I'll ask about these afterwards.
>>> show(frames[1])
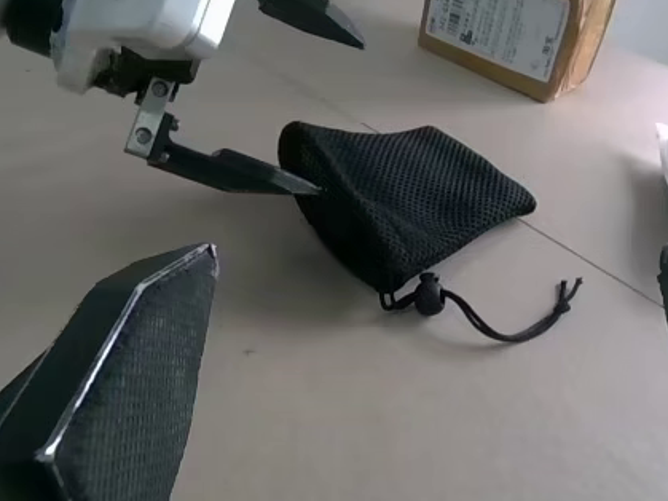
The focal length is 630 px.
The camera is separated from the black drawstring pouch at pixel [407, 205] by 32.4 centimeters.
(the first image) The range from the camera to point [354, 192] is 30.1 centimeters.
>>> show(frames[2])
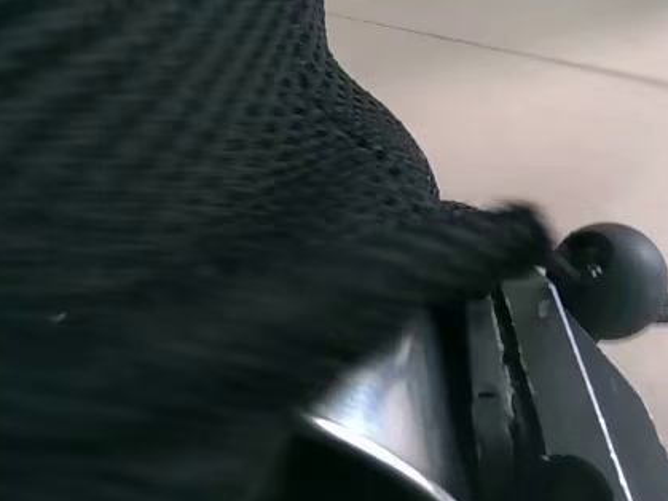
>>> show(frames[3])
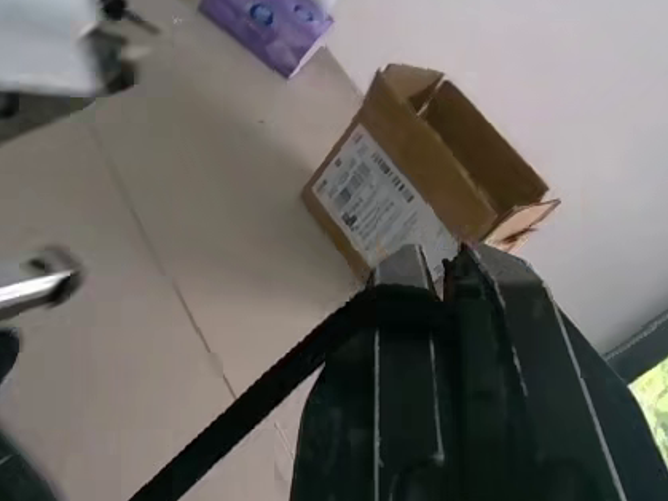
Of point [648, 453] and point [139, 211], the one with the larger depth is point [139, 211].
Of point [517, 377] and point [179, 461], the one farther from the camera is point [179, 461].
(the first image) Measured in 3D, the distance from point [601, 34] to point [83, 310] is 51.8 centimeters.
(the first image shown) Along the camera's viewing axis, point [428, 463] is 24.0 centimeters out.
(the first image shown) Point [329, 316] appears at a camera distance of 29.1 centimeters.
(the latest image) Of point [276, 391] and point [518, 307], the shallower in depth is point [518, 307].
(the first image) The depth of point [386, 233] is 28.9 centimeters.
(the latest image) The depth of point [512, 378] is 6.1 centimeters.
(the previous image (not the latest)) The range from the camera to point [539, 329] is 7.1 centimeters.
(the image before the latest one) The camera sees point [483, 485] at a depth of 6.2 centimeters.
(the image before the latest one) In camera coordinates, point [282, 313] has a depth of 6.5 centimeters.
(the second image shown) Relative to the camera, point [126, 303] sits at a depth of 6.3 centimeters.
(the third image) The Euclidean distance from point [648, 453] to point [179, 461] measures 7.0 centimeters.
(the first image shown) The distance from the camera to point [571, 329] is 30.4 centimeters.
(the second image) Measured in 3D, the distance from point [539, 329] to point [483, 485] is 1.8 centimeters.
